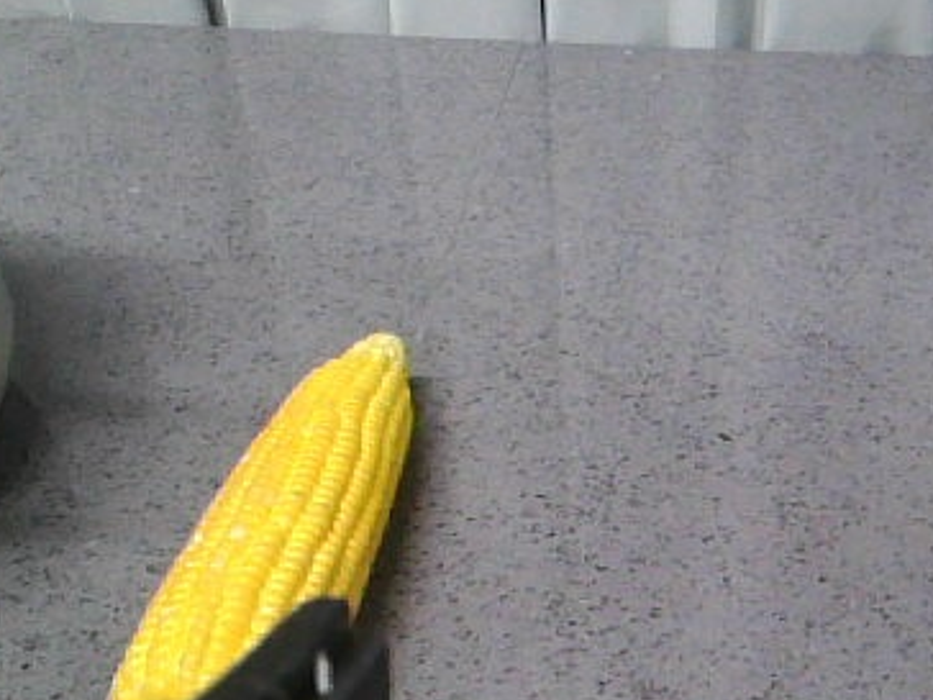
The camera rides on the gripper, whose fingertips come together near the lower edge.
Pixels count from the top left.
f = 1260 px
Operator: Give the depth of the bright yellow corn cob relative to the camera. Roughly is fine.
Robot: about 349 millimetres
